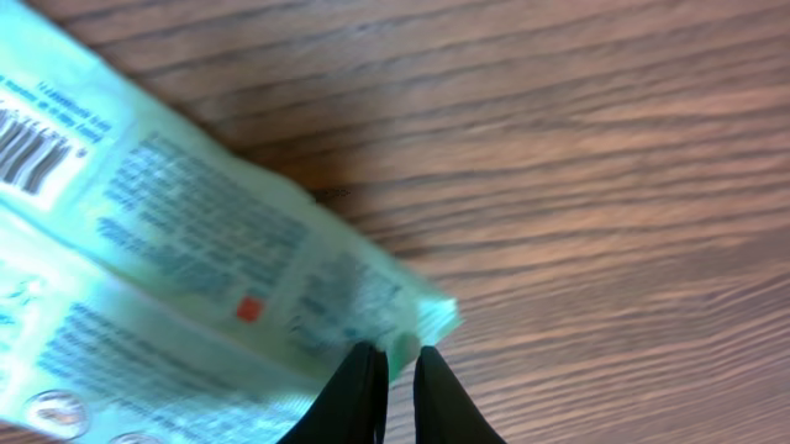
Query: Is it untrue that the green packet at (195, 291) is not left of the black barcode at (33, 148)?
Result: no
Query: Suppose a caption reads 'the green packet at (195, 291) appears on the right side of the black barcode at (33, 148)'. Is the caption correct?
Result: yes
